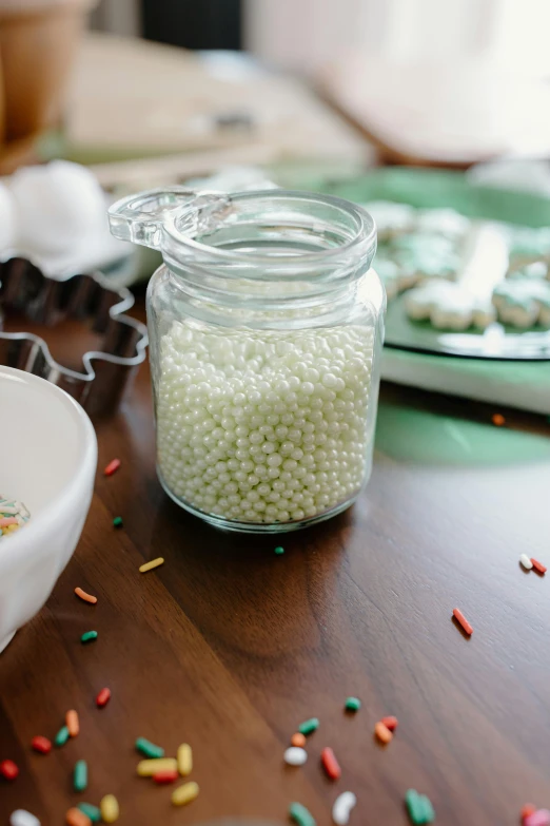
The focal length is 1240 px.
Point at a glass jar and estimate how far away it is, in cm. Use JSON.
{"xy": [261, 352], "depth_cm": 32.2}
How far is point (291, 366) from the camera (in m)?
0.32
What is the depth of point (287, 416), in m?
0.32
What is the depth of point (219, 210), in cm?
34.4
